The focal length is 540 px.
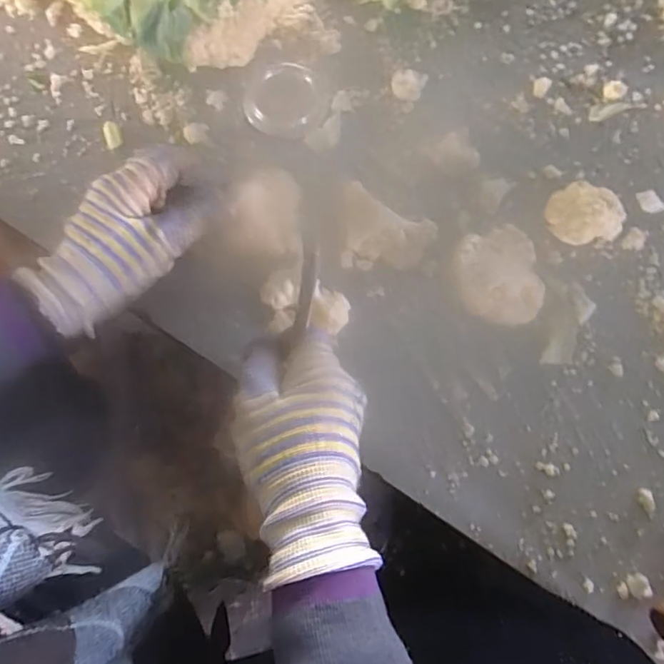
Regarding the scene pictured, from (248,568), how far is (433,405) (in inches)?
13.58

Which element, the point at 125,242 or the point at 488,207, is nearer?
the point at 125,242

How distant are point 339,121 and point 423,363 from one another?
0.189m

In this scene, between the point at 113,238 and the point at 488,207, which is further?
the point at 488,207

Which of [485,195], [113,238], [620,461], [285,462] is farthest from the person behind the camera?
[485,195]

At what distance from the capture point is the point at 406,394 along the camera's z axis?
347mm

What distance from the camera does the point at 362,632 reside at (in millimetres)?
226

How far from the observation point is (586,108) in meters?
0.402

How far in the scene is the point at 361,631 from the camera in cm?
22.7

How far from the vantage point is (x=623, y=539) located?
1.060 ft

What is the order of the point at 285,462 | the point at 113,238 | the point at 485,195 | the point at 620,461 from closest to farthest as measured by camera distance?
1. the point at 285,462
2. the point at 113,238
3. the point at 620,461
4. the point at 485,195

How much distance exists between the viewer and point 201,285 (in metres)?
0.355

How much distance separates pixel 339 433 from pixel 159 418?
16.84 inches

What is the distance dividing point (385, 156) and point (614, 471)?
25.7cm

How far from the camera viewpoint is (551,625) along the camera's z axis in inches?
11.08

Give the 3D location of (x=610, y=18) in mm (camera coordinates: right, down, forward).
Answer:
(220, -247, 425)

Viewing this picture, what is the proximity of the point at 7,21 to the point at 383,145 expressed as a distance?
317mm

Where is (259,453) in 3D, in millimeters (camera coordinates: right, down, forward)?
(-35, 59, 262)

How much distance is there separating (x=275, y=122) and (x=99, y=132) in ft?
0.431

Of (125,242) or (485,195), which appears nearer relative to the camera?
(125,242)

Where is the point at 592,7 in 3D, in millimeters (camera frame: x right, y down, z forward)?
(206, -257, 426)

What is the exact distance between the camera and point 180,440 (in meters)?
0.628

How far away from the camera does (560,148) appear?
0.394 metres
